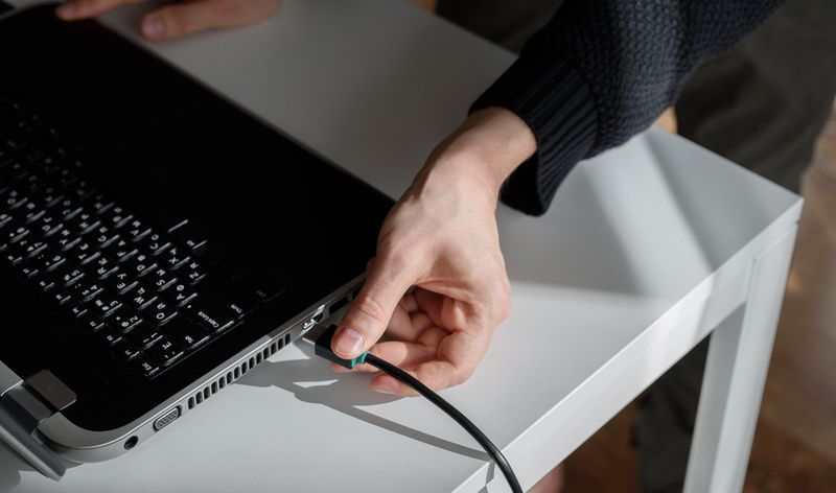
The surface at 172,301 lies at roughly 80.2 centimeters from the camera.
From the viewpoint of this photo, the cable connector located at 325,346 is 80.9 centimeters away.
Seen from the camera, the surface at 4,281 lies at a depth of 82.3 centimeters.
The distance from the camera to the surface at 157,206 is 86.4 centimeters.
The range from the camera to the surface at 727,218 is 90.5 centimeters.
